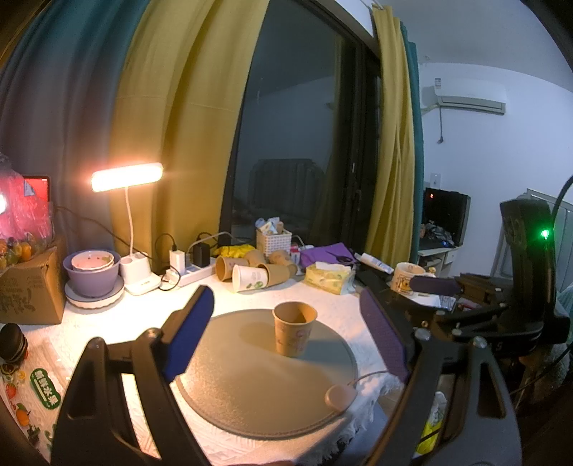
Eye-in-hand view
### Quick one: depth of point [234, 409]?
21.8 cm.

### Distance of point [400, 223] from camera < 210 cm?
Yep.

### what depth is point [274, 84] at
78.1 cm.

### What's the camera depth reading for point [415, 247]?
114.2 cm.

